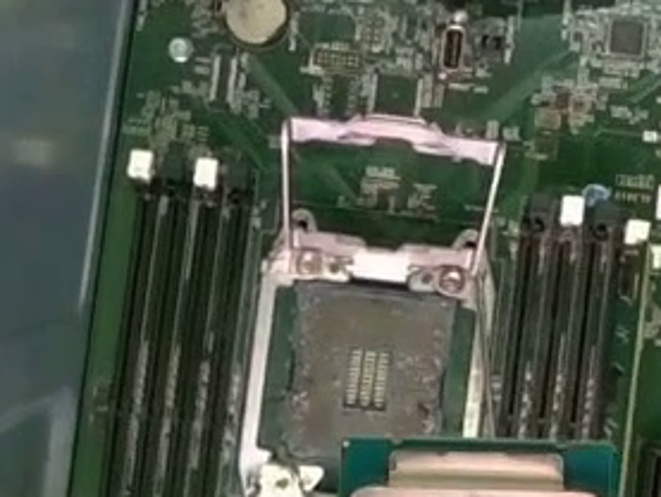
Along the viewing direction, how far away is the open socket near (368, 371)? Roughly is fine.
31 centimeters.

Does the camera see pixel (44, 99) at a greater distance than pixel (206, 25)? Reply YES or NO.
NO.

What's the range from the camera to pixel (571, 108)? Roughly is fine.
31 centimeters.

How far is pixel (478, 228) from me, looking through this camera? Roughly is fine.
31 centimeters.

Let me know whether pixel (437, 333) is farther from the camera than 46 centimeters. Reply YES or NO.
NO.

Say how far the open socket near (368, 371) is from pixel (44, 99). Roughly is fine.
13 centimeters.

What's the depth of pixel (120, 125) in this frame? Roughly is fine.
32 centimeters.

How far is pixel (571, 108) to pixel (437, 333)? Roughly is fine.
9 centimeters.

